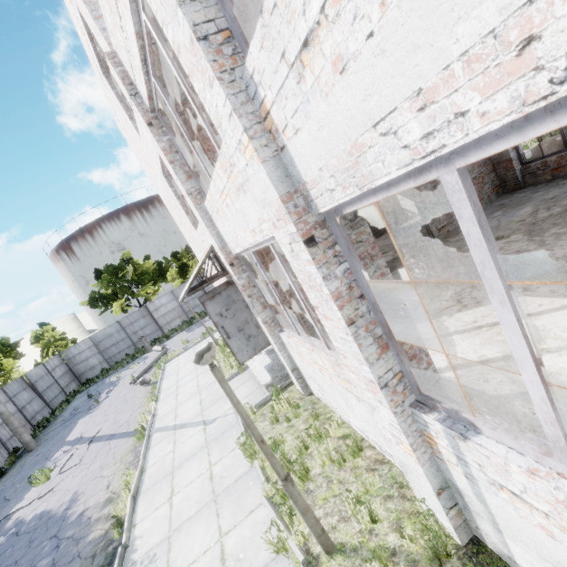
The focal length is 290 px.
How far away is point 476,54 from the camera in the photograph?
3.39 feet

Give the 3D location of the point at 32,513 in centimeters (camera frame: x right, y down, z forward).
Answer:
(-813, 743, 933)

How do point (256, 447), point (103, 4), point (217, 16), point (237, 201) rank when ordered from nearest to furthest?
point (217, 16), point (237, 201), point (103, 4), point (256, 447)

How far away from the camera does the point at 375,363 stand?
291 centimetres

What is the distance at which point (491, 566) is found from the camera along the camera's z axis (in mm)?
3080

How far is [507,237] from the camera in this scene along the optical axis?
23.8 feet

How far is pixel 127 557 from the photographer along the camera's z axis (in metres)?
5.66

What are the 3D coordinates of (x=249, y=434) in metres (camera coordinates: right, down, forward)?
(-0.87, 3.82, 7.32)

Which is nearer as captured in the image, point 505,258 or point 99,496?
point 505,258

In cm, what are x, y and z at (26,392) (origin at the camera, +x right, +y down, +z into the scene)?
(-1862, 787, 2089)

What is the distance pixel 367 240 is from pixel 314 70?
5.10 ft

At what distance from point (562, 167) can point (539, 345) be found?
887cm

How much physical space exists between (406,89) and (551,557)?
11.7 ft

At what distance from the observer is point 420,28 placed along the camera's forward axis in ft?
3.72

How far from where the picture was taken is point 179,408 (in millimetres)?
11034

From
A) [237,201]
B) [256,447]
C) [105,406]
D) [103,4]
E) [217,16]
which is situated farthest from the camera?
[105,406]

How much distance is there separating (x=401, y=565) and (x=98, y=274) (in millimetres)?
33617

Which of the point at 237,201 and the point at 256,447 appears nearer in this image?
the point at 237,201

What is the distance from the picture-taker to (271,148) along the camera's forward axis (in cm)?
252

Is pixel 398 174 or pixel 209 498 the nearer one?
pixel 398 174

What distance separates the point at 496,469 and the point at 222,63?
155 inches

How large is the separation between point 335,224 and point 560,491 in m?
2.38

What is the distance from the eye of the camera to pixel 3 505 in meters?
11.0
